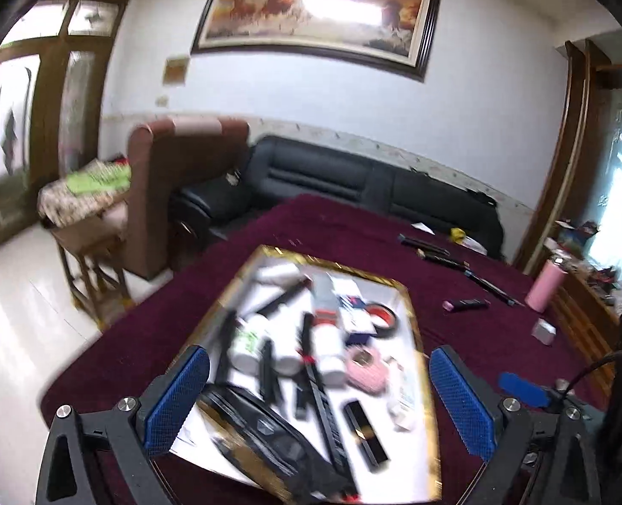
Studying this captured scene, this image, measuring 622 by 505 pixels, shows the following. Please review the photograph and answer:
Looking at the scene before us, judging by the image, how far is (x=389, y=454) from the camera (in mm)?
172

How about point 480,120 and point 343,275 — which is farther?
point 480,120

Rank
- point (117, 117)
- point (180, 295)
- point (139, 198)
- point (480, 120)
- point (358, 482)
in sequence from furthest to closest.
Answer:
point (117, 117), point (480, 120), point (139, 198), point (180, 295), point (358, 482)

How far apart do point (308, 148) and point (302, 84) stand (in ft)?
1.760

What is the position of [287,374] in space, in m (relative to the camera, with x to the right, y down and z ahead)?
(-0.022, 0.113, 0.226)

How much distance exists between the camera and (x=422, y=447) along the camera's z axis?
6.79 inches

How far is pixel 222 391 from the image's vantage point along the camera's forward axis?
0.163 meters

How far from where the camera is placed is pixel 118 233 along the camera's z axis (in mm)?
929

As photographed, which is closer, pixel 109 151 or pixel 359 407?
pixel 359 407

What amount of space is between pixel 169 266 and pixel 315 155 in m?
1.130

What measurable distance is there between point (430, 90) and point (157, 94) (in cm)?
227.0

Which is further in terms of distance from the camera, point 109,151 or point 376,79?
point 109,151

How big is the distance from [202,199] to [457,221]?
1.504 m

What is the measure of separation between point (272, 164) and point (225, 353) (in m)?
1.541

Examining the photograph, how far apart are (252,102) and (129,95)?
59.64 inches

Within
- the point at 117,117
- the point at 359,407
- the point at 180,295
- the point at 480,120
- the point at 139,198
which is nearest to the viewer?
the point at 359,407

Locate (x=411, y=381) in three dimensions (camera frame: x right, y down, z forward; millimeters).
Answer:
(103, 129, 230)

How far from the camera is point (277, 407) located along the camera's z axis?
0.652 ft

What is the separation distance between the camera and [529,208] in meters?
1.470

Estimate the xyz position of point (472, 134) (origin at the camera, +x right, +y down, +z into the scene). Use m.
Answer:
(1.097, -0.844, 1.427)

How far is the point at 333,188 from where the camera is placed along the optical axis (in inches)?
61.58

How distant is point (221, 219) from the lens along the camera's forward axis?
4.272 feet

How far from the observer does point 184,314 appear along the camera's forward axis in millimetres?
270
